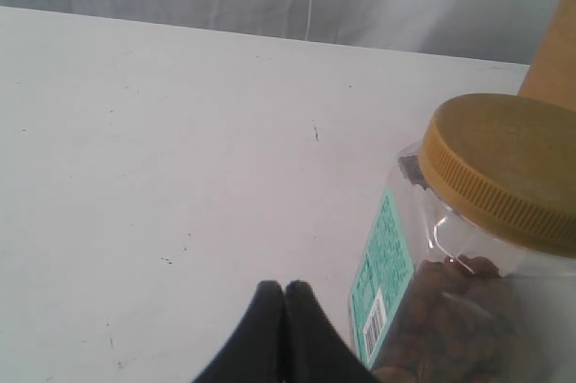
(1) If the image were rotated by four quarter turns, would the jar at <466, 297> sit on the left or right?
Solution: right
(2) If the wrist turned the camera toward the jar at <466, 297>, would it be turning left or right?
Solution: right
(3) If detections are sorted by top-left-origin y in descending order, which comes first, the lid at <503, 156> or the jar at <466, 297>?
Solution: the jar
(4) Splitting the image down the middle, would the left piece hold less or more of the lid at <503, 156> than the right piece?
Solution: less
